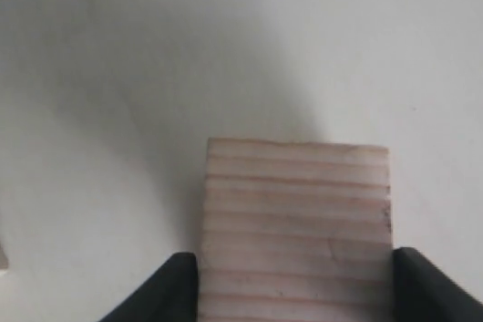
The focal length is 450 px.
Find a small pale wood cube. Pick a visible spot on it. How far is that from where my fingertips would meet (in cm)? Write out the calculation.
Where the fingertips would meet: pixel (294, 285), depth ≈ 12.0 cm
Small pale wood cube: pixel (294, 256), depth ≈ 11.1 cm
Forward = object depth - fingertip depth = 11.1 - 12.0 = -0.9 cm
Right of the fingertips ≈ 0.0 cm
Down from the fingertips ≈ -1.0 cm
Distance = sqrt(forward^2 + right^2 + down^2) = sqrt((-0.9)^2 + 0.0^2 + (-1.0)^2) = 1.3 cm
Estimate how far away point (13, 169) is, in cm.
15.5
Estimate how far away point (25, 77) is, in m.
0.16
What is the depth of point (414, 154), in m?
0.18
